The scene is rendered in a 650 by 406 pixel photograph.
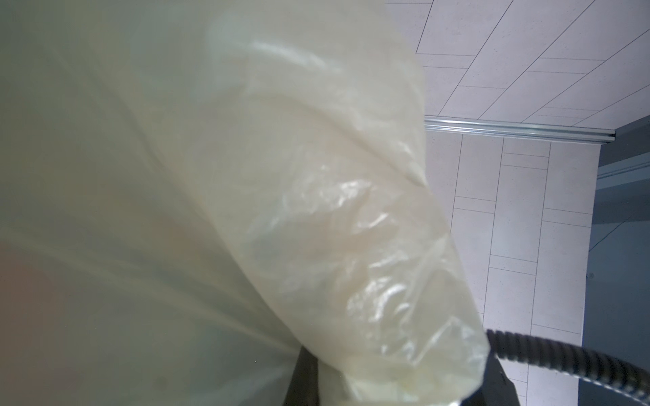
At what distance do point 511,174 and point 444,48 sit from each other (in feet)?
1.67

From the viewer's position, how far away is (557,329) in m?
0.72

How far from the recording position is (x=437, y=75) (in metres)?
0.59

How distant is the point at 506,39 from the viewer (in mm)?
475

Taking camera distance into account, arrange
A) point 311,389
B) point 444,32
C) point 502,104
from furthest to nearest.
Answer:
point 502,104 > point 444,32 > point 311,389

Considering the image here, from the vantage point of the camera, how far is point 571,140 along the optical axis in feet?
2.43

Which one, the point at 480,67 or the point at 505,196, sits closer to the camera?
the point at 480,67

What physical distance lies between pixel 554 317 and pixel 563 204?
0.34 metres

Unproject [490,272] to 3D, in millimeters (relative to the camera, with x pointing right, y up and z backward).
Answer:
(588, -187, -764)

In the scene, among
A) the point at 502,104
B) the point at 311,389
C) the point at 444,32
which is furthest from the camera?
the point at 502,104

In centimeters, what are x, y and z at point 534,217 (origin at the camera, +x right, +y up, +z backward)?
(72.8, -1.4, -75.5)

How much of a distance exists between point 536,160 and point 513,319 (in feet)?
1.65

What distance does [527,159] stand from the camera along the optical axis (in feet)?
2.52

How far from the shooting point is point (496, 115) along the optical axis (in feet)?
2.39

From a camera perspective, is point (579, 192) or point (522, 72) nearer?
point (522, 72)

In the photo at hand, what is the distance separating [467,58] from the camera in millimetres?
530

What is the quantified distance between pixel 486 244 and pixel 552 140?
387 millimetres

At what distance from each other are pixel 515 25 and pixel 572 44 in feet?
0.48

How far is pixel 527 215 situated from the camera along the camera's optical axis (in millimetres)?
758

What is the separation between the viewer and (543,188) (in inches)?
29.70

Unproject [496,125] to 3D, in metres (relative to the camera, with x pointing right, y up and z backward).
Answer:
(0.609, 0.280, -0.768)

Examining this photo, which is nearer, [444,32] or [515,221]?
[444,32]

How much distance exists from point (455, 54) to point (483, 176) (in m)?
0.43
